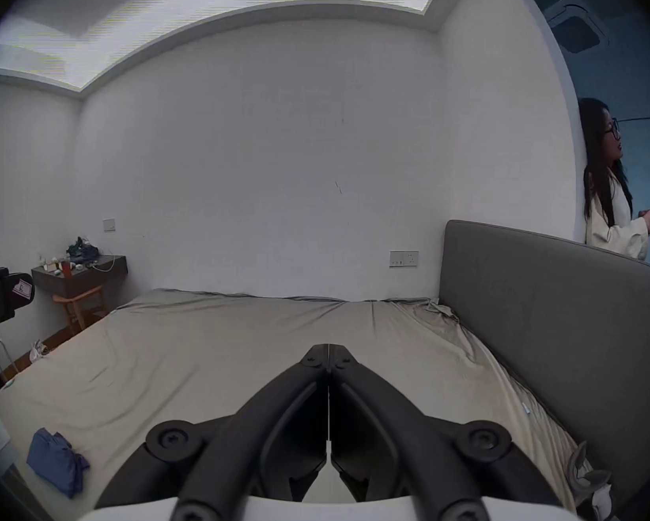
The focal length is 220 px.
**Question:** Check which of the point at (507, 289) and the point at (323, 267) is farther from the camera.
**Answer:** The point at (323, 267).

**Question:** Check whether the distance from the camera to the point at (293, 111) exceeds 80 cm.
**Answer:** Yes.

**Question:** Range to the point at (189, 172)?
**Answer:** Approx. 115.8 cm.

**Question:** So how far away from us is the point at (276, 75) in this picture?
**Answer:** Approx. 101.4 cm.

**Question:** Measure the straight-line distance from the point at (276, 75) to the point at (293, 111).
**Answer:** Approx. 28.9 cm.

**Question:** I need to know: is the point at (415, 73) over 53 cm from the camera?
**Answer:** Yes.

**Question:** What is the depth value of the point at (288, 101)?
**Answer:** Approx. 106.1 cm.

